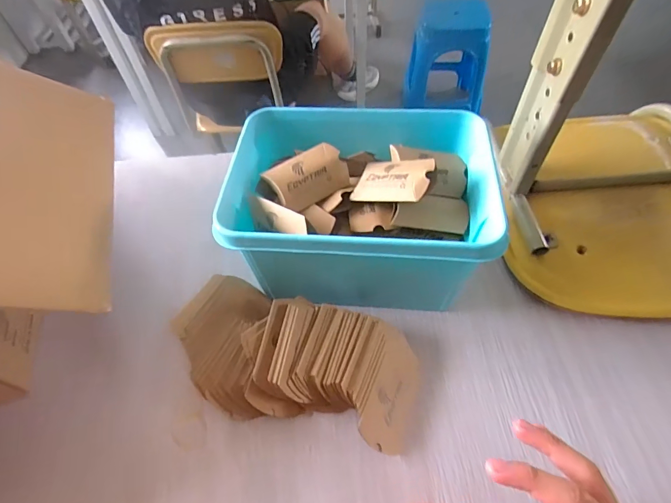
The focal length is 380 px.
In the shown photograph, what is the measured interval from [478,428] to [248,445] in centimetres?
23.9

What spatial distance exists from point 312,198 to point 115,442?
0.337 m

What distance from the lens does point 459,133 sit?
442mm

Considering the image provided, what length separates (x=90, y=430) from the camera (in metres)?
0.422

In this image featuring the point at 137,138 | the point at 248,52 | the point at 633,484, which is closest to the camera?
the point at 633,484

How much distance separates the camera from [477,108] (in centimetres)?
168.2

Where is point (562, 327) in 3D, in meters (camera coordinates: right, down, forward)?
(0.262, 0.087, 0.443)

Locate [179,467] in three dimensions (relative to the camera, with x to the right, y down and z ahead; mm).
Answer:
(-159, 221, 391)

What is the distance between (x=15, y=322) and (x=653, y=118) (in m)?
0.933

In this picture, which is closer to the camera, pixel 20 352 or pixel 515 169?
pixel 20 352

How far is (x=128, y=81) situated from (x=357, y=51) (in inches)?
39.45

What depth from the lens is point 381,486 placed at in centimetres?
37.3

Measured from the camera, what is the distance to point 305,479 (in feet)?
1.247

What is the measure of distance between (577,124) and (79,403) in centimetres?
89.5

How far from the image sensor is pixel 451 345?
1.468 feet

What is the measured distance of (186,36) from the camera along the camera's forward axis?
3.196ft

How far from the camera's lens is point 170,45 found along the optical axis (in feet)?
3.233

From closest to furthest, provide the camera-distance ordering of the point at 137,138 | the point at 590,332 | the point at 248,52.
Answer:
1. the point at 590,332
2. the point at 248,52
3. the point at 137,138

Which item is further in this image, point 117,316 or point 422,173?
point 117,316

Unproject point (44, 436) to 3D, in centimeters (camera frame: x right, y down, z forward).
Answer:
(-31.8, 20.3, 41.9)

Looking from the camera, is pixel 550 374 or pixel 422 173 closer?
pixel 422 173

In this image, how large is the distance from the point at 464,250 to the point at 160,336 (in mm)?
371

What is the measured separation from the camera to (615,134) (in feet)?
2.089
